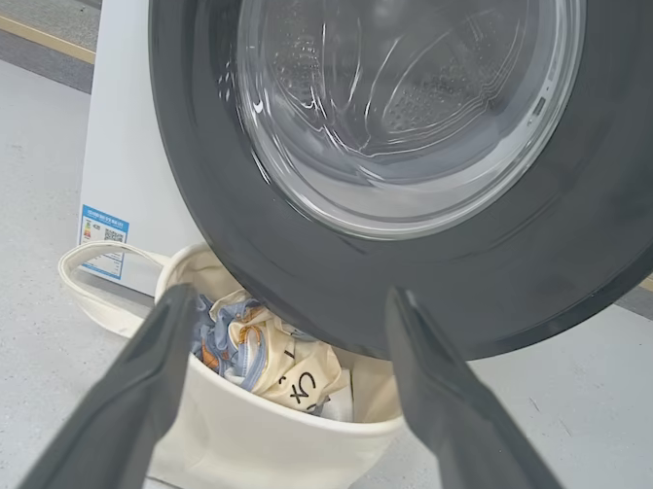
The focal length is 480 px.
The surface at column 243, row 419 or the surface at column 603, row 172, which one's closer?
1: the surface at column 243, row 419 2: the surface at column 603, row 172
2
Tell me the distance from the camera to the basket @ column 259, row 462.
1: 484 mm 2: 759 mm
1
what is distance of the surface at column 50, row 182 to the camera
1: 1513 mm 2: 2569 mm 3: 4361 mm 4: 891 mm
4
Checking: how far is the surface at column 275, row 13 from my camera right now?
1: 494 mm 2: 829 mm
1
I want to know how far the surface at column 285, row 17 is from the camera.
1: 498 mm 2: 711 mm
1
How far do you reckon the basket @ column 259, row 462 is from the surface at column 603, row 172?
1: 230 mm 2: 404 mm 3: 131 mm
2
